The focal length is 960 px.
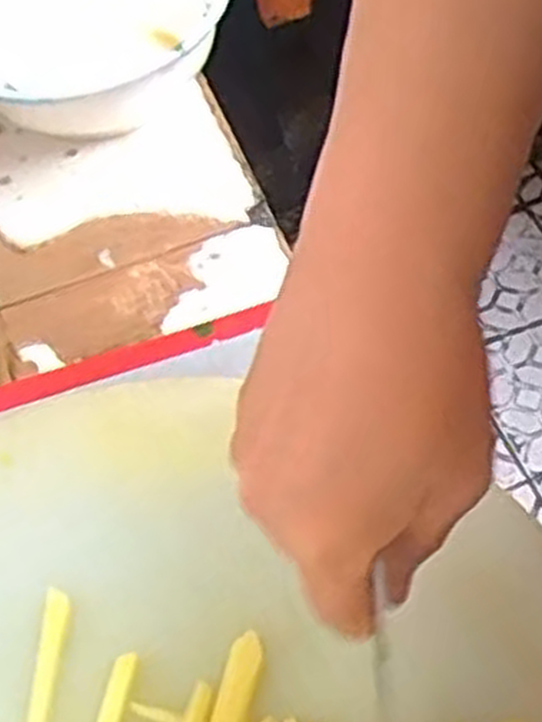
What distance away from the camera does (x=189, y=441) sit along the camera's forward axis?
46.6 centimetres

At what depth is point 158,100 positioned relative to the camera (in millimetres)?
694

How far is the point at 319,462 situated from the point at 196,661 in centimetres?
17.0

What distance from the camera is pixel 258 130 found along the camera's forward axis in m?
1.725

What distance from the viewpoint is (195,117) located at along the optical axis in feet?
2.369

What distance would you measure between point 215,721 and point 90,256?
334mm

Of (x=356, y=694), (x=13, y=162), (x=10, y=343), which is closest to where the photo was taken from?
(x=356, y=694)

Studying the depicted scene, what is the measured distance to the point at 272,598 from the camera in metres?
0.418

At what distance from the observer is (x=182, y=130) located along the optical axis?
0.725m

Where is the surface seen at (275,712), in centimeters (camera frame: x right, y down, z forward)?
(0.2, 14.1, 39.2)

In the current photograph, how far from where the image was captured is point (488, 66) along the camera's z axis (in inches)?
11.12

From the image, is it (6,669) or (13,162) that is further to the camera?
(13,162)

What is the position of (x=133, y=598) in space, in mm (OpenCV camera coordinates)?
(-61, 105, 429)

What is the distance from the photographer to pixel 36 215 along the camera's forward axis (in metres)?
0.675

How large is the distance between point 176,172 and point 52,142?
9.7 cm

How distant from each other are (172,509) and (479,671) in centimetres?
15.3

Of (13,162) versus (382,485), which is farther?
(13,162)

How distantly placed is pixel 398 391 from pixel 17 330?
14.89 inches

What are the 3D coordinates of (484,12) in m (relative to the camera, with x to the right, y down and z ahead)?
(0.063, -0.104, 0.284)

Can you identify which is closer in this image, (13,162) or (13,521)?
(13,521)

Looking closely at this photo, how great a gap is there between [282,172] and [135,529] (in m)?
1.402

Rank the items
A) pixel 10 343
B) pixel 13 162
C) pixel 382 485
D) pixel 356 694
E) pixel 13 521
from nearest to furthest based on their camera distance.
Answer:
1. pixel 382 485
2. pixel 356 694
3. pixel 13 521
4. pixel 10 343
5. pixel 13 162

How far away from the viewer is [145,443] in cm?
47.3
